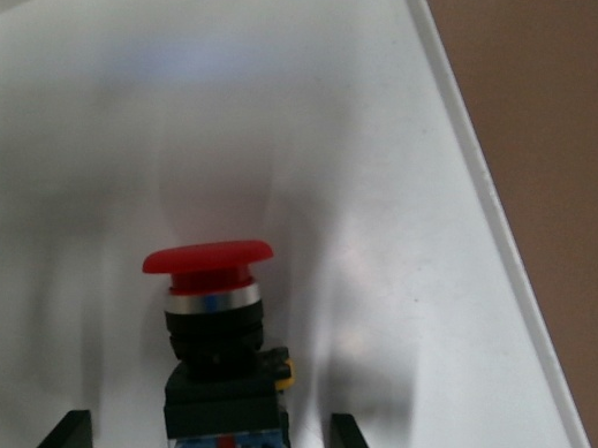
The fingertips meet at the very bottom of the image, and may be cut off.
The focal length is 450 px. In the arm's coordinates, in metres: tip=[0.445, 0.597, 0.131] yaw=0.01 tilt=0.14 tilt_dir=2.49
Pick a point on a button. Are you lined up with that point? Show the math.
Button: at (214, 332)
Where the gripper would land: (215, 427)
Gap right in the image ≈ 0.006 m
Gap up in the image ≈ 0.042 m
Image right, in the arm's axes = (cos(yaw), sin(yaw)) = (cos(0.01), sin(0.01)) = (1.000, 0.010)
Image up, in the arm's axes = (-sin(yaw), cos(yaw)) = (-0.010, 1.000)
Move = gap right · image right + gap up · image up = 0.006 · (1.000, 0.010) + 0.042 · (-0.010, 1.000) = (0.006, 0.042) m
Goal = tip + move = (0.445, 0.597) + (0.006, 0.042) = (0.451, 0.639) m
Distance to move = √(0.006² + 0.042²) = 0.042 m
Lined up (within 0.02 m)? 0.042 ≥ 0.02, so no
